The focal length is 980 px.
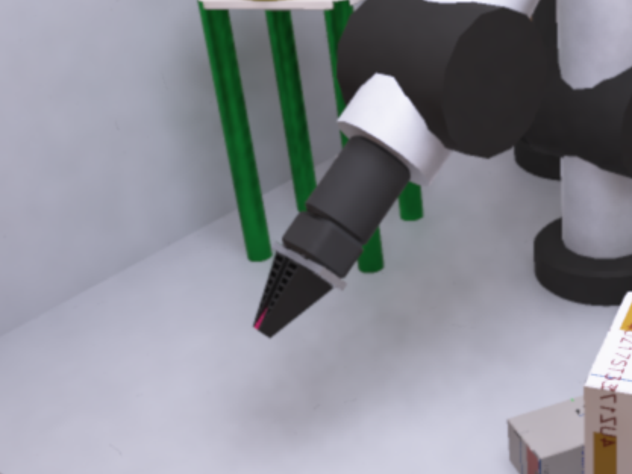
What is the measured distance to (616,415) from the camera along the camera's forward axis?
1.492 ft

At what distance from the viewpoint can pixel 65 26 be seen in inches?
36.04

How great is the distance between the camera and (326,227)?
632 mm

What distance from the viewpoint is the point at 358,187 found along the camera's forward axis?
639 mm

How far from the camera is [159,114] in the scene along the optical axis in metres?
1.012

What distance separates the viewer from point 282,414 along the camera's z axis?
0.760 m

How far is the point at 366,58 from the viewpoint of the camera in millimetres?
658

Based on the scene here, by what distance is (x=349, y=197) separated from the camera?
0.639 m
